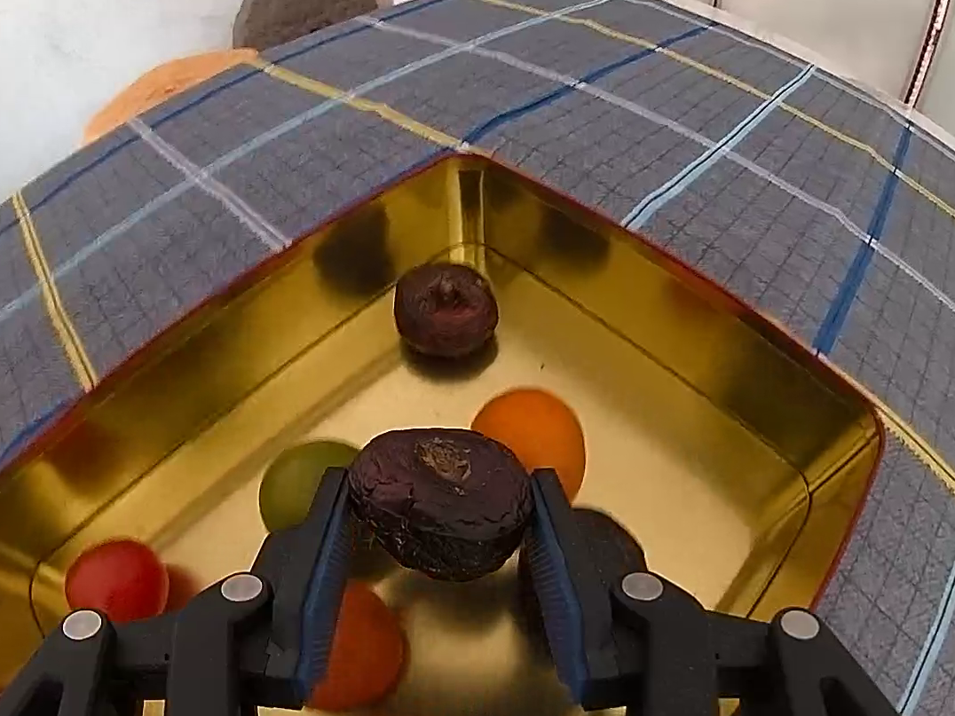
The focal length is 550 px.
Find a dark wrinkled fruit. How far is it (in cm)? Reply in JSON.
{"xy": [443, 499], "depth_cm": 9.9}
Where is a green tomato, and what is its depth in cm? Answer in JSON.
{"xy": [290, 479], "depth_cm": 14.0}
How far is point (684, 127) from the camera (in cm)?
28.3
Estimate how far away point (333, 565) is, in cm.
8.5
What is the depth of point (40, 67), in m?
1.001
